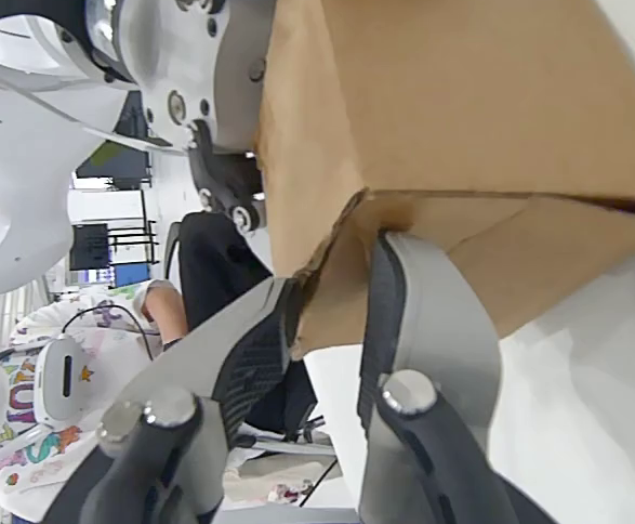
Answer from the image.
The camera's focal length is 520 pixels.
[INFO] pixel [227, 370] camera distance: 95 mm
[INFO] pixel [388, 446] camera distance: 79 mm
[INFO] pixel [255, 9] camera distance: 156 mm
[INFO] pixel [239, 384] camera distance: 99 mm
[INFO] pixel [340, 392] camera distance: 378 mm
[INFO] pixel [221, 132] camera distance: 175 mm
